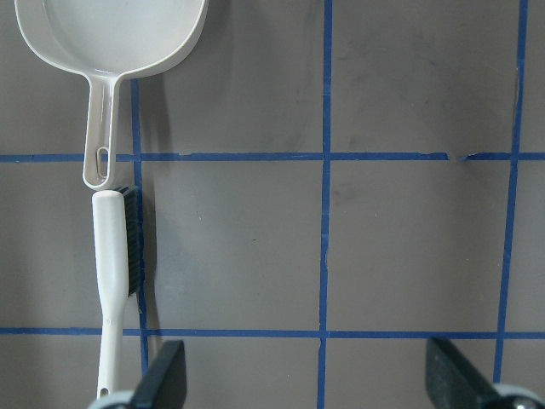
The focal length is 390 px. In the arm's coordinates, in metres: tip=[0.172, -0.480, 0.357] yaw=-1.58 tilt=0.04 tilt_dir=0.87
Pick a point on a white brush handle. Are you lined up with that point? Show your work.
White brush handle: at (108, 202)
Spot straight below the gripper: (294, 231)
Gap right in the picture ~ -0.217 m
Gap up in the picture ~ 0.045 m
Picture right, in the arm's axes = (cos(yaw), sin(yaw)) = (cos(-1.58), sin(-1.58)) = (-0.009, -1.000)
Picture up, in the arm's axes = (-sin(yaw), cos(yaw)) = (1.000, -0.009)
Move = gap right * picture right + gap up * picture up = -0.217 * (-0.009, -1.000) + 0.045 * (1.000, -0.009) = (0.047, 0.217) m
Target = tip + move = (0.172, -0.480) + (0.047, 0.217) = (0.219, -0.263) m
Length of the move = sqrt(0.047**2 + 0.217**2) = 0.222 m
Lined up (within 0.02 m)? 0.222 >= 0.02, so no
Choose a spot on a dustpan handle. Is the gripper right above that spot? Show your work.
Dustpan handle: at (99, 169)
Spot straight below the gripper: (294, 231)
Gap right in the picture ~ -0.235 m
Gap up in the picture ~ 0.083 m
Picture right, in the arm's axes = (cos(yaw), sin(yaw)) = (cos(-1.58), sin(-1.58)) = (-0.009, -1.000)
Picture up, in the arm's axes = (-sin(yaw), cos(yaw)) = (1.000, -0.009)
Move = gap right * picture right + gap up * picture up = -0.235 * (-0.009, -1.000) + 0.083 * (1.000, -0.009) = (0.085, 0.234) m
Target = tip + move = (0.172, -0.480) + (0.085, 0.234) = (0.257, -0.246) m
Length of the move = sqrt(0.085**2 + 0.234**2) = 0.249 m
Lined up (within 0.02 m)? 0.249 >= 0.02, so no
